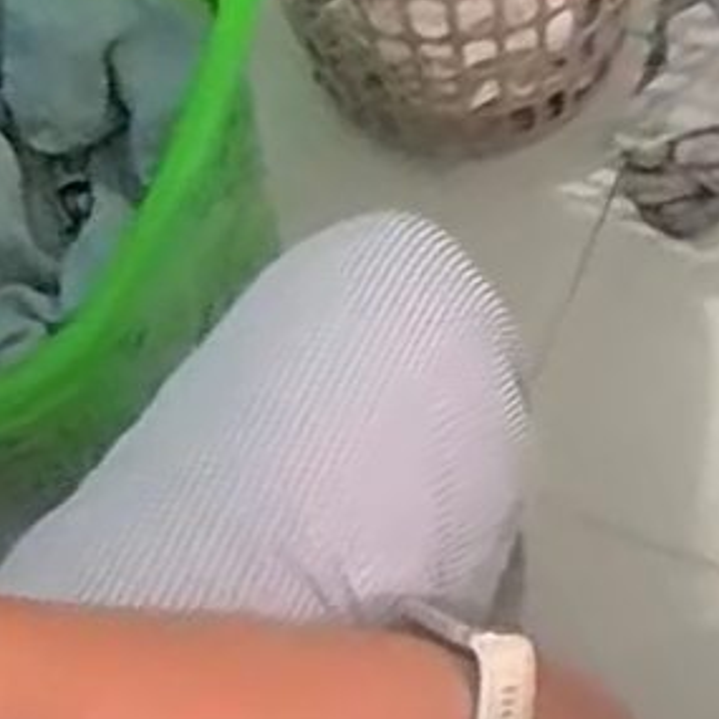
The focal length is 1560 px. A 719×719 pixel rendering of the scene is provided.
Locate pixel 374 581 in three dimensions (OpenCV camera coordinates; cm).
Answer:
(0.7, 8.9, 64.3)

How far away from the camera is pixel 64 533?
2.087 feet

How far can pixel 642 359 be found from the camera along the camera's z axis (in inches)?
46.05

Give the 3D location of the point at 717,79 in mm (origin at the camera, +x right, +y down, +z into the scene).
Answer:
(273, -214, 1161)

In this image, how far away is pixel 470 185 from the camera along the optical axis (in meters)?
1.212

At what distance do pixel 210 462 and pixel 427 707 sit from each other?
136 mm

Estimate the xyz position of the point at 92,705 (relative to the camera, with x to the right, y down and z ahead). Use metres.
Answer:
(-0.080, 0.105, 0.501)

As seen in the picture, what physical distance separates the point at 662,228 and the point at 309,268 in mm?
558

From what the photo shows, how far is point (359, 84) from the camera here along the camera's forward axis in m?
1.186

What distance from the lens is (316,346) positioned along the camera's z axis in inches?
26.36

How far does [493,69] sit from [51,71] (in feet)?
1.016

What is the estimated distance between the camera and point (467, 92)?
1131 mm

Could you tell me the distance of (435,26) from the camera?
1.042 m

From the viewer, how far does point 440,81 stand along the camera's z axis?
112.7 cm

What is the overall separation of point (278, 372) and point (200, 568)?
0.293 ft

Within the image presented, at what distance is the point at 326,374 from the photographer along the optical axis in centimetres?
66.5
